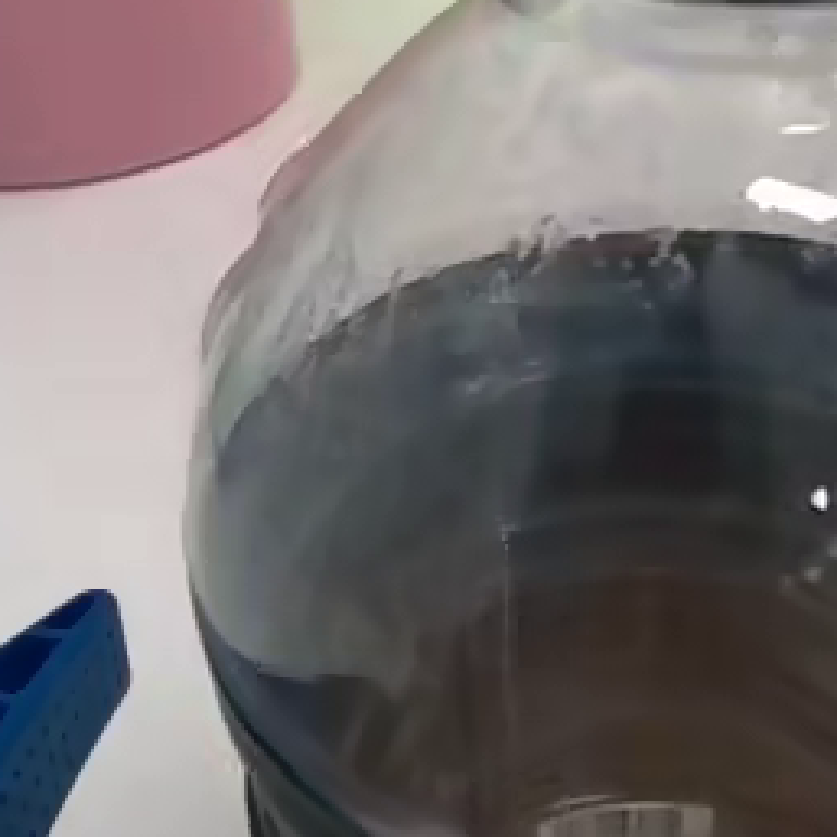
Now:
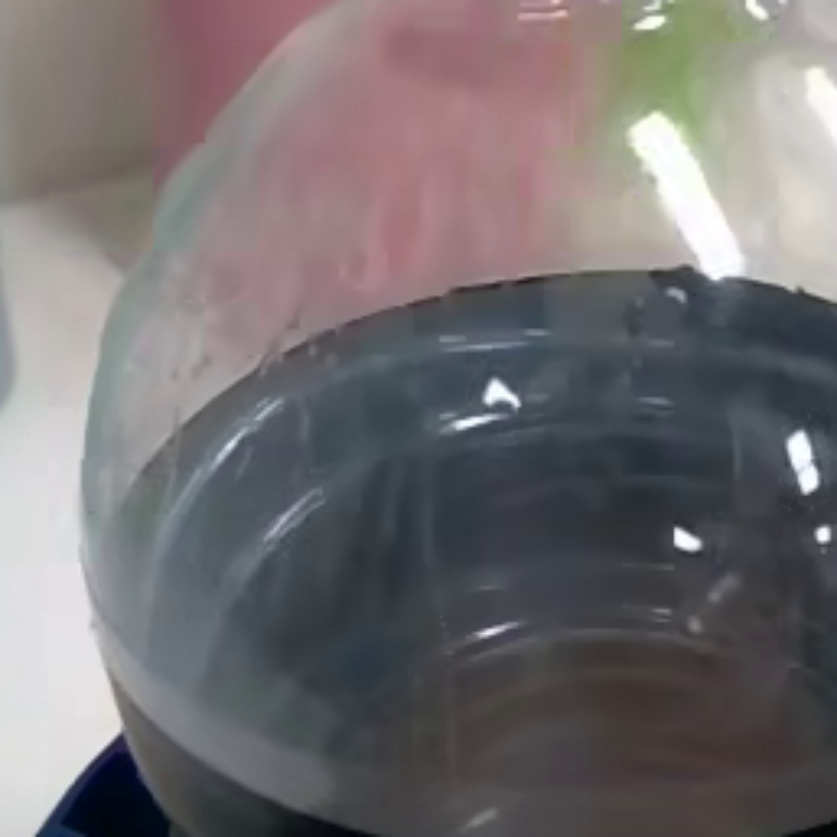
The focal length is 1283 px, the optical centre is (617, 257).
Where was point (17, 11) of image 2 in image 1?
out of view
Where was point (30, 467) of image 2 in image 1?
out of view
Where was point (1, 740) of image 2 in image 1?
out of view
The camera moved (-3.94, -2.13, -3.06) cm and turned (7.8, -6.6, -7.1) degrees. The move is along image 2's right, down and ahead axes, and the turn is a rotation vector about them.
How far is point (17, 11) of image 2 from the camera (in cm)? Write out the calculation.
Match in image 1: out of view, so can't triangulate
Estimated depth ≈ 50.9 cm
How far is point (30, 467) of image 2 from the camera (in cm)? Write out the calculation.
Match in image 1: out of view, so can't triangulate
Estimated depth ≈ 36.0 cm
